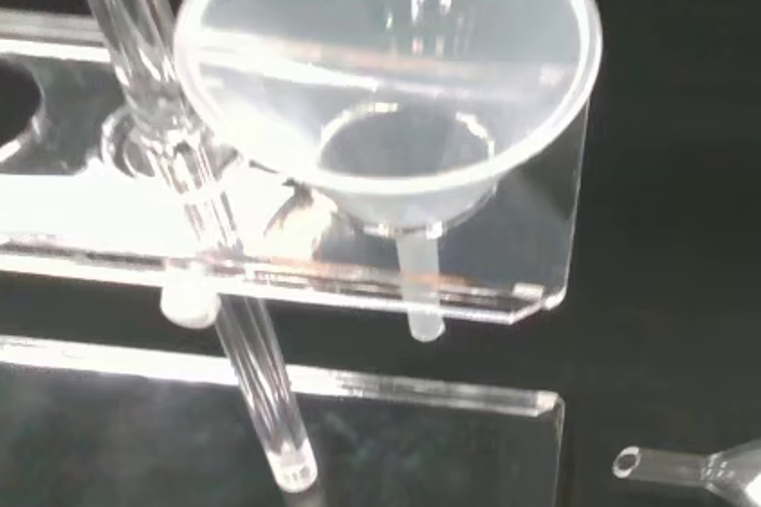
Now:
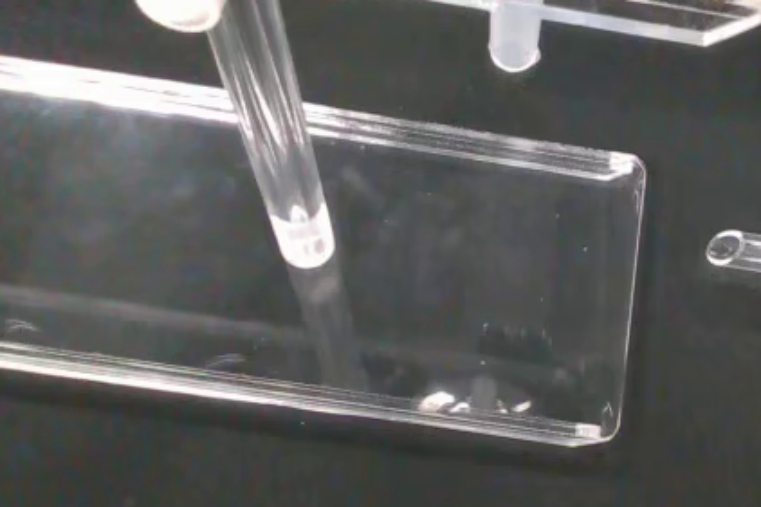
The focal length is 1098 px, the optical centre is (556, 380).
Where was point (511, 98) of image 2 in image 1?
[459, 354]
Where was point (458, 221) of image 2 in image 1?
[417, 449]
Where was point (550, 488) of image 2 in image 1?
out of view
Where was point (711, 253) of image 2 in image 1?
[617, 466]
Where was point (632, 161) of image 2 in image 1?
[554, 398]
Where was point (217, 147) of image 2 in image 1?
[231, 403]
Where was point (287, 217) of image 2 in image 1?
[279, 452]
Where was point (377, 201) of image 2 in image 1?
[353, 437]
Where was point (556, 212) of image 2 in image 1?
[494, 439]
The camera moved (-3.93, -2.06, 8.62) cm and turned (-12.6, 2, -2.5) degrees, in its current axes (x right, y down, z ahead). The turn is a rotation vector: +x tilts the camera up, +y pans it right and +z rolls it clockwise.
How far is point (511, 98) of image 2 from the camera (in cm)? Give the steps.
Same point in image 1: (459, 354)
Lens distortion: small
With the camera's turn undone = (459, 354) rotated by (12.6, -2, 2.5) degrees = (423, 101)
Parallax in x = 423 − 511 = -88 px
Pixels from centre = 423 − 556 = -133 px
Depth = (focal length × move right − pixels from centre × move ahead) ÷ parallax = (1098 × (-3.93) − (-133) × 8.62) ÷ (-88) = (-4315.14 − (-1146.46)) ÷ (-88) = -3168.68 ÷ (-88) = 36.0 cm
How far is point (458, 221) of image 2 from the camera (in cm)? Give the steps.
Same point in image 1: (417, 449)
Lens distortion: small
With the camera's turn undone = (417, 449) rotated by (12.6, -2, 2.5) degrees = (378, 199)
Parallax in x = 378 − 458 = -80 px
Pixels from centre = 378 − 556 = -178 px
Depth = (focal length × move right − pixels from centre × move ahead) ÷ parallax = (1098 × (-3.93) − (-178) × 8.62) ÷ (-80) = (-4315.14 − (-1534.36)) ÷ (-80) = -2780.78 ÷ (-80) = 34.8 cm
